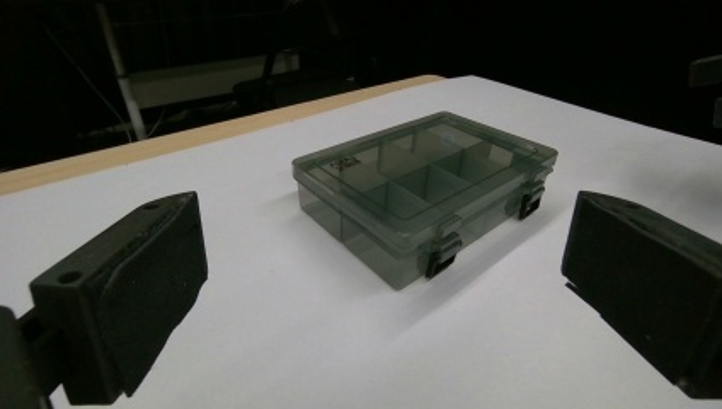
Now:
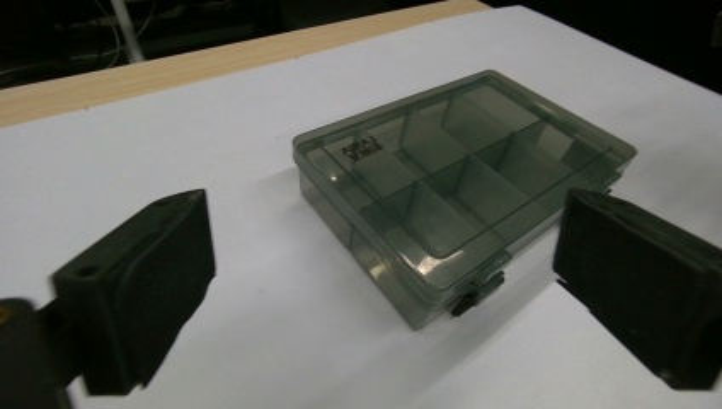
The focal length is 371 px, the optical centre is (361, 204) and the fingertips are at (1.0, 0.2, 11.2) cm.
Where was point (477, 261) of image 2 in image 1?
[433, 218]
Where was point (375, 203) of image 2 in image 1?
[359, 195]
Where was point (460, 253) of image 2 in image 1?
[421, 215]
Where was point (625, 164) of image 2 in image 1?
[550, 161]
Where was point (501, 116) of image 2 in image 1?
[453, 140]
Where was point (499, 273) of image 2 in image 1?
[454, 233]
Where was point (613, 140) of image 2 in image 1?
[538, 146]
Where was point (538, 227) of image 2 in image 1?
[481, 201]
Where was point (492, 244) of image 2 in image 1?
[444, 209]
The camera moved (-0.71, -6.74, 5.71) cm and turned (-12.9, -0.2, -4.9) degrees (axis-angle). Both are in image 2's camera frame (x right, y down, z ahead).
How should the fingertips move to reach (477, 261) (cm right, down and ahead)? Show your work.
In image 1: (433, 218)
Lens distortion: small
Without the rotation = (433, 218) rotated by (12.9, 0.2, 4.9) degrees = (438, 140)
Parallax in y = 140 - 261 = -121 px
Pixels from centre = 140 - 204 = -64 px
Depth = (focal length * move down - pixels from centre * move ahead) / parallax = (371 * (-6.74) - (-64) * 5.71) / (-121) = (-2500.54 - (-365.44)) / (-121) = -2135.1 / (-121) = 17.6 cm
Right of the camera = (x - centre x) * depth / focal length = (477 - 361) * 17.6 / 371 = 5.5 cm
Down from the camera = (y - centre y) * depth / focal length = (261 - 204) * 17.6 / 371 = 2.7 cm
From the fingertips = (right, down, depth) - fingertips = (5.5, 2.7, 17.6) - (1.0, 0.2, 11.2) = (4.5, 2.5, 6.4) cm
Between the fingers? no
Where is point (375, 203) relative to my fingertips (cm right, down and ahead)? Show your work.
In image 1: (359, 195)
Lens distortion: small
Without the rotation = (359, 195) rotated by (12.9, 0.2, 4.9) degrees = (365, 110)
Parallax in y = 110 - 203 = -93 px
Pixels from centre = 110 - 204 = -94 px
Depth = (focal length * move down - pixels from centre * move ahead) / parallax = (371 * (-6.74) - (-94) * 5.71) / (-93) = (-2500.54 - (-536.74)) / (-93) = -1963.8 / (-93) = 21.1 cm
Right of the camera = (x - centre x) * depth / focal length = (375 - 361) * 21.1 / 371 = 0.8 cm
Down from the camera = (y - centre y) * depth / focal length = (203 - 204) * 21.1 / 371 = -0.1 cm
From the fingertips = (right, down, depth) - fingertips = (0.8, -0.1, 21.1) - (1.0, 0.2, 11.2) = (-0.2, -0.3, 9.9) cm
Between the fingers? no
